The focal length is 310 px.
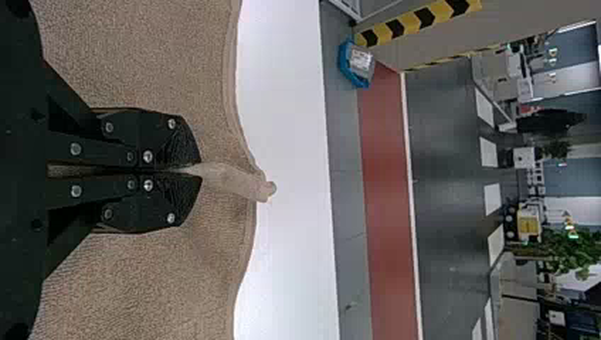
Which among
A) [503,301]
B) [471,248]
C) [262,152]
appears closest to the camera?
[262,152]

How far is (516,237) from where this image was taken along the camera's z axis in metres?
7.340

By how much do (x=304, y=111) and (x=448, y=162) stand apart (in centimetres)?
405.3

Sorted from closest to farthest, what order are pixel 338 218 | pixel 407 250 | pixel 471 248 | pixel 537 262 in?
1. pixel 338 218
2. pixel 407 250
3. pixel 471 248
4. pixel 537 262

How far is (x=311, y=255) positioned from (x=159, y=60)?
0.277m

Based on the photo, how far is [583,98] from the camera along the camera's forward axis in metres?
10.825

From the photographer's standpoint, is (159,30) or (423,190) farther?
(423,190)

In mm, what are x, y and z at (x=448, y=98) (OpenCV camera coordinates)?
(1994, -978, 4258)

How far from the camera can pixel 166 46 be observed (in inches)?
10.23

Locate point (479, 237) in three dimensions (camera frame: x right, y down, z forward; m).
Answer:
(2.953, 1.161, 5.169)

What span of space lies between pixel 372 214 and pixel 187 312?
208.6 cm

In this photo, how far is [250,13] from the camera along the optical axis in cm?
34.7

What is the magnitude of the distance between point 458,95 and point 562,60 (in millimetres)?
9318

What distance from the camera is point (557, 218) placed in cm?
1236.7

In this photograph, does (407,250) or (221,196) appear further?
(407,250)

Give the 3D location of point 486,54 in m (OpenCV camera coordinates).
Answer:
(3.395, -2.136, 5.699)

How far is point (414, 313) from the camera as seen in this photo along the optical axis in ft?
8.930

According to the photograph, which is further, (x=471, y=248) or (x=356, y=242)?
(x=471, y=248)

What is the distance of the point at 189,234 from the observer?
0.853 feet

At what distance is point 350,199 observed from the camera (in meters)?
2.014

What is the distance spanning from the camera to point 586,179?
1191.4 centimetres

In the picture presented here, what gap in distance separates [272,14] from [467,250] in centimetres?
487.3

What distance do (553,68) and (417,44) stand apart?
1222.6cm
